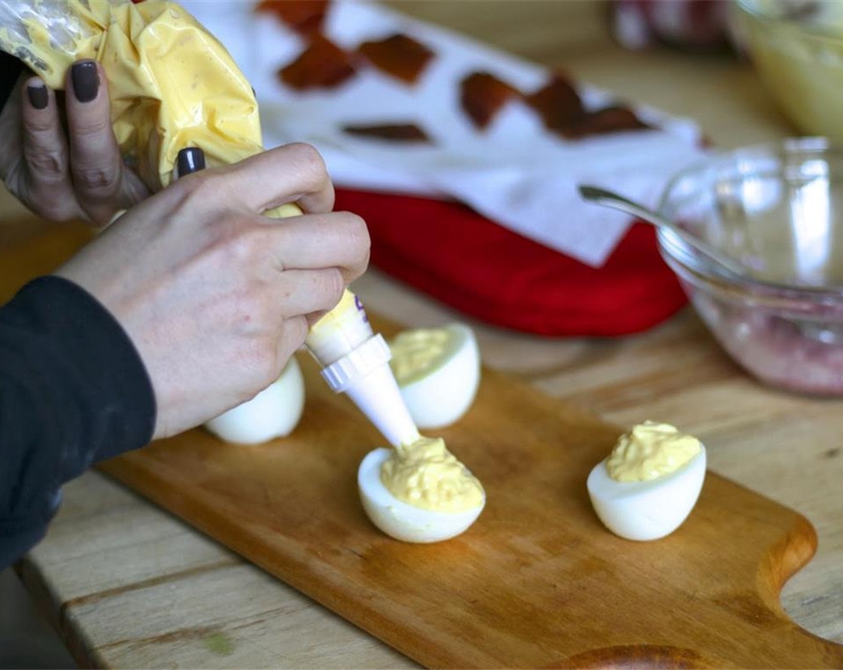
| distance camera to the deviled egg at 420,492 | 28.9 in |
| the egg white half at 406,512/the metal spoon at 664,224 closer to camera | the egg white half |
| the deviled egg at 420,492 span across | 1.7 in |
